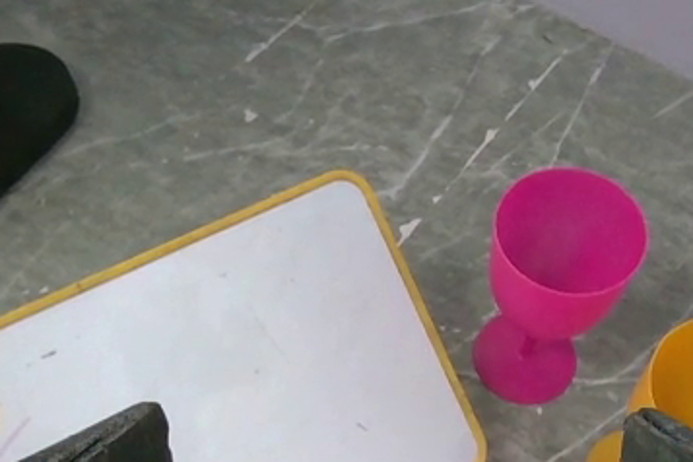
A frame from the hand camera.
Q: In image coordinates, is the whiteboard @ column 278, row 332 located right or left of the pink plastic goblet?
A: left
Q: Does the pink plastic goblet span less than 14 cm in width?
A: yes
Q: In this photo, which way must the whiteboard @ column 278, row 332 travel vertically to reach the pink plastic goblet: up or down?
A: up
